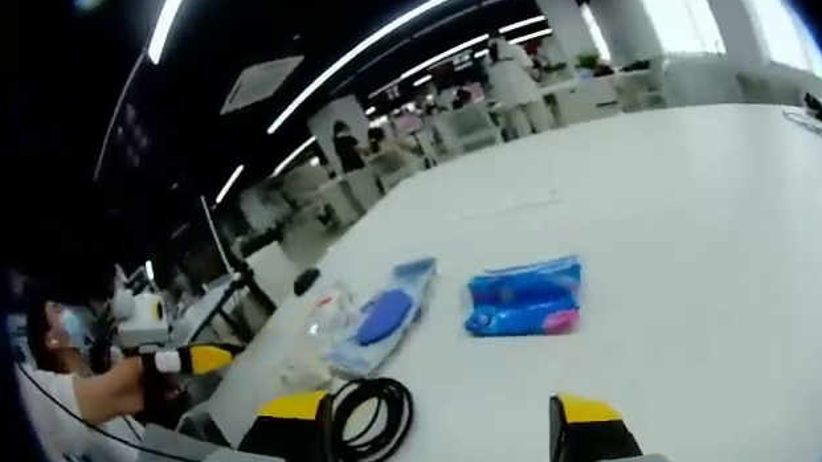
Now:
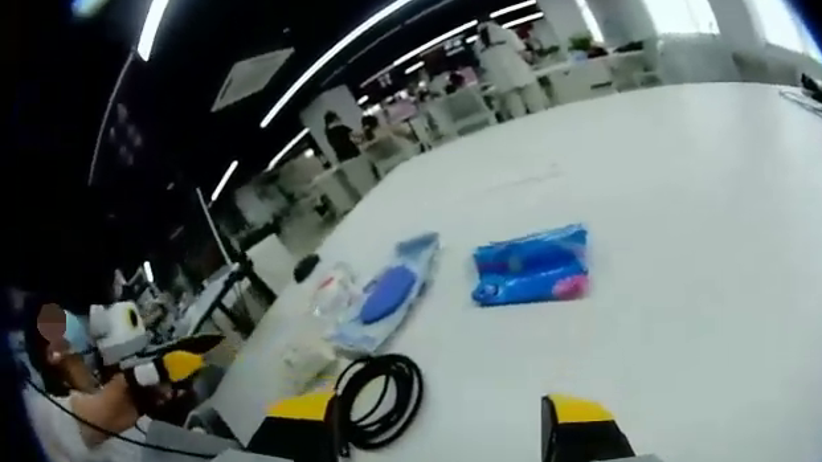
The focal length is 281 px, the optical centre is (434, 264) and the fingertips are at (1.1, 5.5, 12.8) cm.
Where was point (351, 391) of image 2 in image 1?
[344, 411]
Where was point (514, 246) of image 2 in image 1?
[507, 278]
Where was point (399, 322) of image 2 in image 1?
[393, 346]
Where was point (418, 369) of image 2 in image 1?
[409, 394]
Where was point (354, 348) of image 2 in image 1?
[348, 369]
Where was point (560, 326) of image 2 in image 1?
[552, 357]
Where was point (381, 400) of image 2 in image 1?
[373, 422]
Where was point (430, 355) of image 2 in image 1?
[422, 381]
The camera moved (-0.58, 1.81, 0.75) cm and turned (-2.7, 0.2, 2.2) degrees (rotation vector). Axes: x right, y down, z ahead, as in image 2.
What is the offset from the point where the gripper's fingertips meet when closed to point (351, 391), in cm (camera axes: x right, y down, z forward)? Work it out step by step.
Same point in image 1: (344, 411)
Lens distortion: too large to triangulate
Estimated depth ≈ 28.3 cm
Right of the camera ≈ -9.3 cm
Down from the camera ≈ 14.2 cm
Offset = (right, down, depth) − fingertips = (-9.3, 14.2, 28.3) − (1.1, 5.5, 12.8) = (-10.4, 8.7, 15.5) cm
Between the fingers? no
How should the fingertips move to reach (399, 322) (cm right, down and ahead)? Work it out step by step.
Same point in image 1: (393, 346)
Lens distortion: too large to triangulate
Estimated depth ≈ 33.8 cm
Right of the camera ≈ -4.3 cm
Down from the camera ≈ 7.1 cm
Offset = (right, down, depth) − fingertips = (-4.3, 7.1, 33.8) − (1.1, 5.5, 12.8) = (-5.4, 1.6, 21.0) cm
Between the fingers? no
